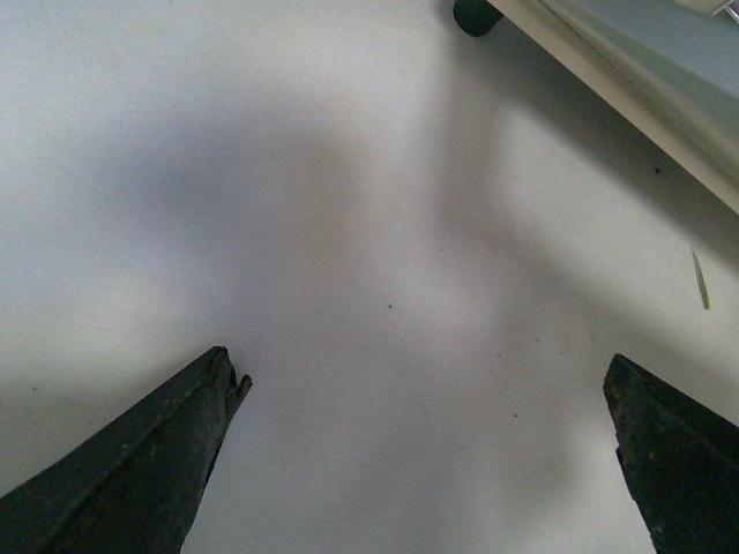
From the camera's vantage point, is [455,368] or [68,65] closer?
[68,65]

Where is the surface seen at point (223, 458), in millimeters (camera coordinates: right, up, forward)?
(-30, -36, 95)

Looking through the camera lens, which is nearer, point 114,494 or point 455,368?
point 114,494

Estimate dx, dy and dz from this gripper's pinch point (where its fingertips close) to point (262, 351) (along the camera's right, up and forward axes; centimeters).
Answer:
(-3.3, 0.6, 0.4)

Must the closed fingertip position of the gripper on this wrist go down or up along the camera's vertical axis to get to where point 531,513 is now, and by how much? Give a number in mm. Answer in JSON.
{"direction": "down", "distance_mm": 45}

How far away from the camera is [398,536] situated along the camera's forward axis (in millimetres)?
111

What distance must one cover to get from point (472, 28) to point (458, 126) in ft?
0.15

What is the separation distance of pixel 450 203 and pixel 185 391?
99 mm

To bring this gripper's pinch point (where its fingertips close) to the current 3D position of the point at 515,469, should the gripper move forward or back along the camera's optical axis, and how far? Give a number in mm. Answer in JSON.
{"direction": "forward", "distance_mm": 31}

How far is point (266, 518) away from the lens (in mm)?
96

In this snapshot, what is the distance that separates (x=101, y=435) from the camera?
0.230 feet

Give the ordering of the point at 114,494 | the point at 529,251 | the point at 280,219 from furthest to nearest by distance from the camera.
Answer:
the point at 529,251 > the point at 280,219 > the point at 114,494

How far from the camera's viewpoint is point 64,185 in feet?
0.31

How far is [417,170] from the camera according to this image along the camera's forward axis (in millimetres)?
144

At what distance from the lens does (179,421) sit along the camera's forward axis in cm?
7.8

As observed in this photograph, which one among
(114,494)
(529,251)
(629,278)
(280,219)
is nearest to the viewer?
(114,494)

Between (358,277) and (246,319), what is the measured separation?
0.03 m

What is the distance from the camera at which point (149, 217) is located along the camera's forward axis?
0.333 feet

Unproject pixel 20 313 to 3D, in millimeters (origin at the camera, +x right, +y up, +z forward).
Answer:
(-66, -6, 87)

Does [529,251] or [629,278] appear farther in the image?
[629,278]

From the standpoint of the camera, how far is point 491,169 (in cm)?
16.2

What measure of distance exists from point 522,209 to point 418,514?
0.11m

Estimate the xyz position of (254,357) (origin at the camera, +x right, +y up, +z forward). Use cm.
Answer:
(-2.6, -1.7, 10.4)

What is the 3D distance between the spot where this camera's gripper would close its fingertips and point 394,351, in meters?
0.02

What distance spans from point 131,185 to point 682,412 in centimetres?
11.8

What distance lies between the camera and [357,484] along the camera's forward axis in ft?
0.36

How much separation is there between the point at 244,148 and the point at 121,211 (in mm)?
34
